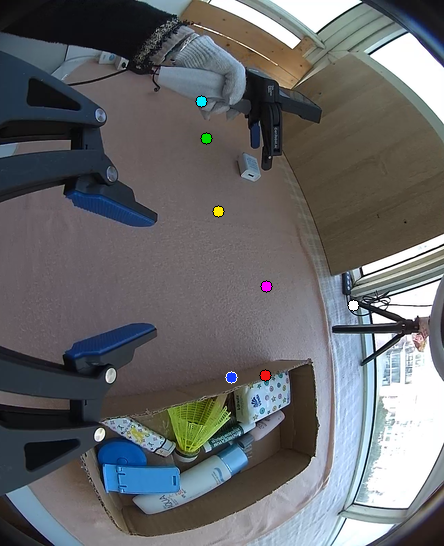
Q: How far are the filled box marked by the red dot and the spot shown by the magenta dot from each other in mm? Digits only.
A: 143
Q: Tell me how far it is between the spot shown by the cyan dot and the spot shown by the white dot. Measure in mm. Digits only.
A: 535
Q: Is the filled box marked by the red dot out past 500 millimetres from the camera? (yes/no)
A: No
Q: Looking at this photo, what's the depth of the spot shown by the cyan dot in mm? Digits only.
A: 224
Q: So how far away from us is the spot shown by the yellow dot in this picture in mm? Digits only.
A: 304
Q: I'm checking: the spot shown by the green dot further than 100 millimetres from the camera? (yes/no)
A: Yes
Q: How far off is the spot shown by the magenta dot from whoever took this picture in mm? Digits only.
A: 303
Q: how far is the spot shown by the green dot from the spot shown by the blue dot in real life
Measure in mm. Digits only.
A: 404
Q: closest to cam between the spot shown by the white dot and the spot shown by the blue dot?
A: spot shown by the blue dot
